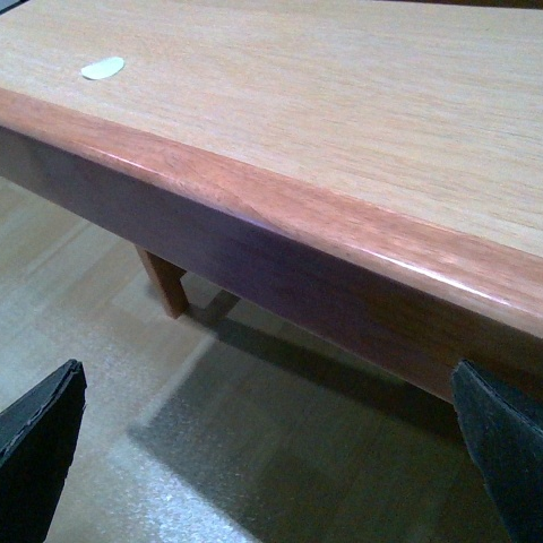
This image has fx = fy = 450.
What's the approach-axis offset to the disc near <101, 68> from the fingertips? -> 0.203 m
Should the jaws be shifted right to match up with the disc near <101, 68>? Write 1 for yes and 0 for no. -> 0
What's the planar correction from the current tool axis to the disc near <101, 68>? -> left by 0.080 m / up by 0.045 m
